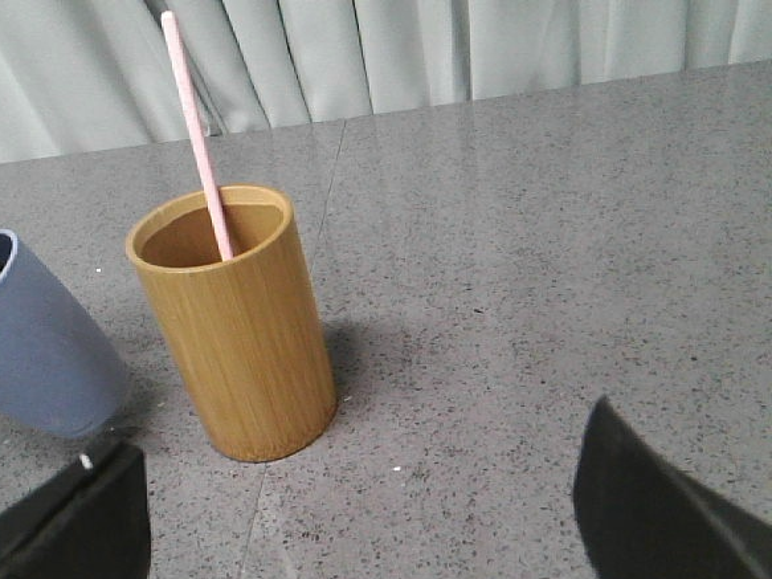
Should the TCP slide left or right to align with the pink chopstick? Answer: left
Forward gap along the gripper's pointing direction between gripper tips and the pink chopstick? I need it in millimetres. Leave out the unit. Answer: 250
